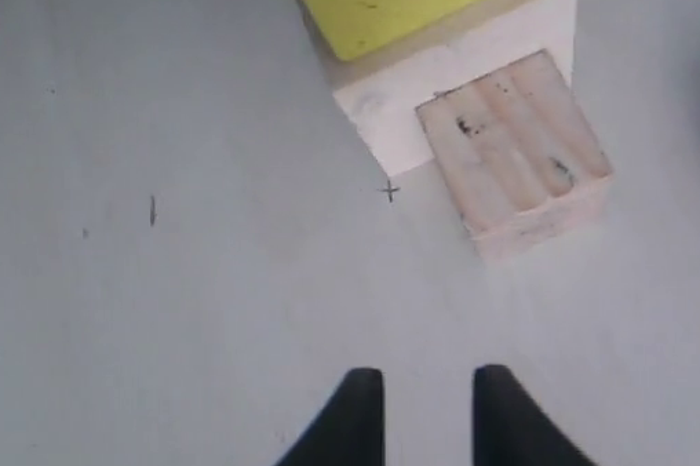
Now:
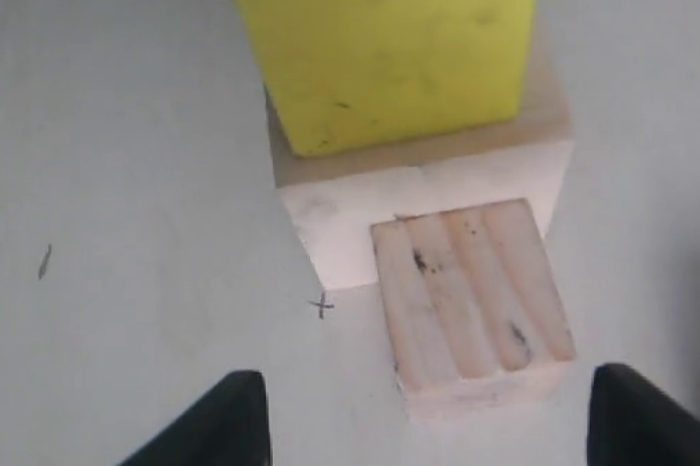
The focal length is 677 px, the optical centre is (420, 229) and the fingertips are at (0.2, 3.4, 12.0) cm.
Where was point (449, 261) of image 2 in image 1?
[489, 120]
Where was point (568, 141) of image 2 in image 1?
out of view
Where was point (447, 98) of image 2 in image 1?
out of view
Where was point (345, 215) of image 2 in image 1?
[392, 104]
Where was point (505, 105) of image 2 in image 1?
out of view
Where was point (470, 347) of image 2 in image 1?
[521, 186]
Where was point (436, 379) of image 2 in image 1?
[497, 219]
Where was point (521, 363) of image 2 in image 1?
[567, 187]
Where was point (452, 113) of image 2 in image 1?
out of view
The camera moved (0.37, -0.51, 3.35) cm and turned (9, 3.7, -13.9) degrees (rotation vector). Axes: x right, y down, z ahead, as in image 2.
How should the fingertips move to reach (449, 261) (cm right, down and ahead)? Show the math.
Match in image 1: (489, 120)
Lens distortion: small
With the camera's turn undone = (489, 120) rotated by (-9, -3.7, 13.9) degrees = (456, 241)
Shift in y = 241 − 261 = -20 px
Pixels from centre = 241 − 229 = 12 px
Depth = (focal length × move down − pixels from centre × move ahead) ÷ shift = (677 × (-0.51) − 12 × 3.35) ÷ (-20) = (-345.27 − 40.2) ÷ (-20) = -385.47 ÷ (-20) = 19.3 cm
Right of the camera = (x − centre x) × depth ÷ focal length = (449 − 420) × 19.3 ÷ 677 = 0.8 cm
Down from the camera = (y − centre y) × depth ÷ focal length = (261 − 229) × 19.3 ÷ 677 = 0.9 cm
From the fingertips = (right, down, depth) − fingertips = (0.8, 0.9, 19.3) − (0.2, 3.4, 12.0) = (0.6, -2.5, 7.3) cm
Between the fingers? no
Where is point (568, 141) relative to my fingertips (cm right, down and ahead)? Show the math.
Match in image 1: out of view, so can't triangulate
Depth ≈ 17.9 cm
Right of the camera = (x − centre x) × depth ÷ focal length = (568 − 420) × 17.9 ÷ 677 = 3.9 cm
Down from the camera = (y − centre y) × depth ÷ focal length = (141 − 229) × 17.9 ÷ 677 = -2.3 cm
From the fingertips = (right, down, depth) − fingertips = (3.9, -2.3, 17.9) − (0.2, 3.4, 12.0) = (3.7, -5.7, 5.9) cm
Between the fingers? no
